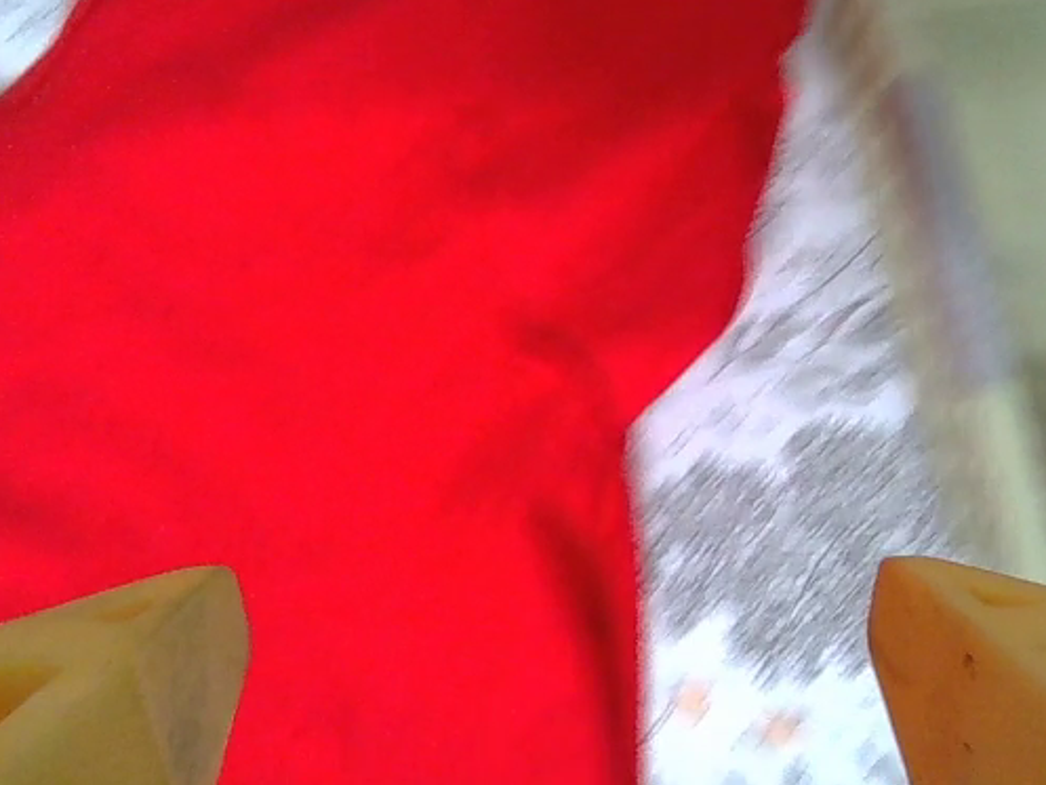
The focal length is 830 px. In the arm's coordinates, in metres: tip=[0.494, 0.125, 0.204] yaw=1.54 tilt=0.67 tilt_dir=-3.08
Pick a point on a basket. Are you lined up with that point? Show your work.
Basket: pixel (1021, 15)
Going straight down, the gripper lands at: (592, 520)
Offset right in the image ≈ 0.157 m
Offset up in the image ≈ 0.170 m
Image right, in the arm's axes = (cos(yaw), sin(yaw)) = (cos(1.54), sin(1.54)) = (0.031, 1.000)
Image up, in the arm's axes = (-sin(yaw), cos(yaw)) = (-1.000, 0.031)
Move = offset right · image right + offset up · image up = 0.157 · (0.031, 1.000) + 0.170 · (-1.000, 0.031) = (-0.165, 0.162) m
Goal = tip + move = (0.494, 0.125) + (-0.165, 0.162) = (0.329, 0.287) m
Length of the move = √((-0.165)² + 0.162²) = 0.231 m
Lined up (within 0.02 m)? 0.231 ≥ 0.02, so no
